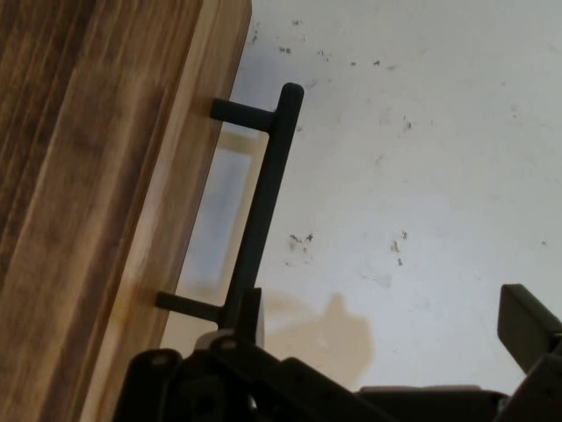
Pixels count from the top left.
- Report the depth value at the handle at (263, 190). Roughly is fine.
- Depth: 33 centimetres.
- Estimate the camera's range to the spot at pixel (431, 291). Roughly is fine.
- The spot at pixel (431, 291) sits about 39 centimetres away.
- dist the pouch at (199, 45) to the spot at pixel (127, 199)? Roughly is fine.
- No pouch in view, so I can't say.
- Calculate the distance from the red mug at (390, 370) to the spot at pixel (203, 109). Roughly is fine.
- I don't see the red mug anywhere in the frame.
